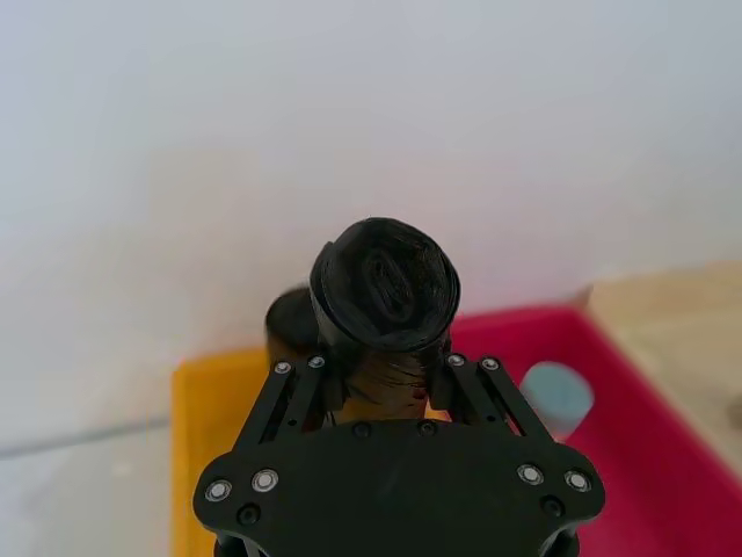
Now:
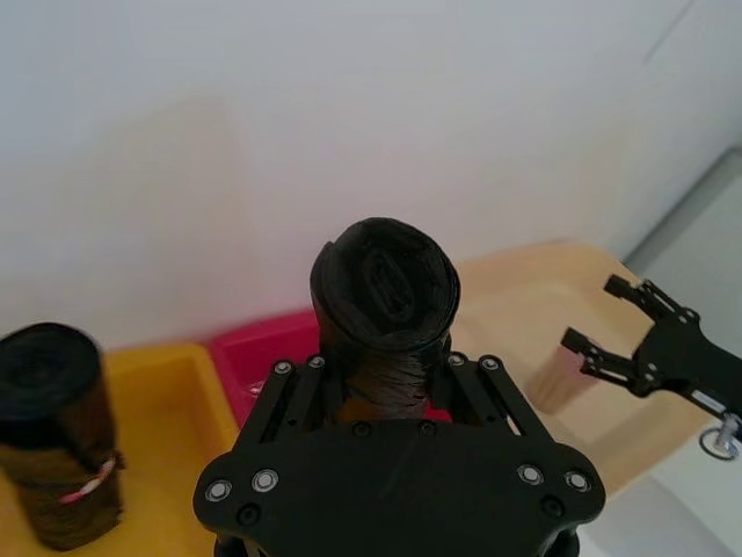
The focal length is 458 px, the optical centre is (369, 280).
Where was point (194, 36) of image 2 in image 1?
[409, 88]
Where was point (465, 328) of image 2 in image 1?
[640, 351]
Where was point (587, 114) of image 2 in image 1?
out of view
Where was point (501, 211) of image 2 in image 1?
[671, 225]
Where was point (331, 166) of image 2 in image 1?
[504, 183]
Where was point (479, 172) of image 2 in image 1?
[644, 184]
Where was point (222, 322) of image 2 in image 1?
hidden
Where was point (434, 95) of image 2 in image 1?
[594, 114]
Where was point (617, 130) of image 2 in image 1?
out of view
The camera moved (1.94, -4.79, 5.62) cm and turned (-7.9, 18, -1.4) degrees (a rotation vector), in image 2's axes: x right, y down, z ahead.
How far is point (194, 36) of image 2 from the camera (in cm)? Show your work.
Match in image 1: (409, 88)
Lens distortion: small
With the camera's turn undone = (409, 88) rotated by (7.9, -18, 1.4) degrees = (267, 2)
Shift in x = 267 − 194 = 73 px
Pixels from centre = 267 − 369 = -102 px
Depth = (focal length × move right − pixels from centre × move ahead) ÷ shift = (458 × 1.94 − (-102) × 5.62) ÷ 73 = (888.52 − (-573.24)) ÷ 73 = 1461.76 ÷ 73 = 20.0 cm
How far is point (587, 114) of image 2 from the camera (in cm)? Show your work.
Match in image 1: out of view, so can't triangulate
Depth by eye ≈ 41.0 cm
